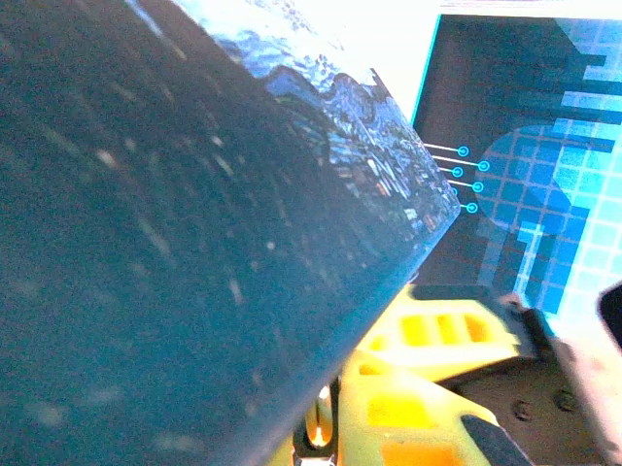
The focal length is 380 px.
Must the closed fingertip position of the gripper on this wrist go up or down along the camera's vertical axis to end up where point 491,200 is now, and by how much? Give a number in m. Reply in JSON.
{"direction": "up", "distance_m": 0.089}

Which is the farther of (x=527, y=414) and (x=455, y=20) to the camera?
(x=455, y=20)

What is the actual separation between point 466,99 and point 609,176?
251mm

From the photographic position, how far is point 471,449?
5.3cm

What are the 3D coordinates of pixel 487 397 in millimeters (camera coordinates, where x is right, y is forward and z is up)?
(64, 136, -60)

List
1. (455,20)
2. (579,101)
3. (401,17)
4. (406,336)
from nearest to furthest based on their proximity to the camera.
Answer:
(406,336), (401,17), (579,101), (455,20)

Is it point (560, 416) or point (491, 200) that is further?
point (491, 200)

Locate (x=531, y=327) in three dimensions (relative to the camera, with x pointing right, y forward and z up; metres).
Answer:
(0.080, 0.136, -0.035)

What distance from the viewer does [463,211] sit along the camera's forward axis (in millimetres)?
657

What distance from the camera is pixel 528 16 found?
2.003 ft

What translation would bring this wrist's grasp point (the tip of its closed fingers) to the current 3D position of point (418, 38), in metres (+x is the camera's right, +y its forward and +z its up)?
(0.156, 0.456, 0.319)

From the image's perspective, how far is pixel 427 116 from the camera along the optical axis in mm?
682

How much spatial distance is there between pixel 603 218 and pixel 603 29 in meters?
0.289

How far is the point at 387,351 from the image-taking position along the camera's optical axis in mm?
108

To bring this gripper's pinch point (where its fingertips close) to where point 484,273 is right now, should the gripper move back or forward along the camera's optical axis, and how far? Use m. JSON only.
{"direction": "forward", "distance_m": 0.549}

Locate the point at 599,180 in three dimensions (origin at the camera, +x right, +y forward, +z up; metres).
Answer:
(0.445, 0.577, 0.081)

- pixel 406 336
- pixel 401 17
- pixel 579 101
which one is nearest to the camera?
pixel 406 336

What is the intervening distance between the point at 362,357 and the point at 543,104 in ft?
2.233

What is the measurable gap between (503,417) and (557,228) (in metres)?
0.574

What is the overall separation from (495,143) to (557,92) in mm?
116

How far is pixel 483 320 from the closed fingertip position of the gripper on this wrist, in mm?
65

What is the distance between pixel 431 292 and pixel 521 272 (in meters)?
0.581

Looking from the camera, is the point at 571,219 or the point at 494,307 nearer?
the point at 494,307

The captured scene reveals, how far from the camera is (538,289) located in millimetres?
609

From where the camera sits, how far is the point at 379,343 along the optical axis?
0.109m

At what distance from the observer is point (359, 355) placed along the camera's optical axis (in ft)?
0.273

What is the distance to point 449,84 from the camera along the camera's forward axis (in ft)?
2.185
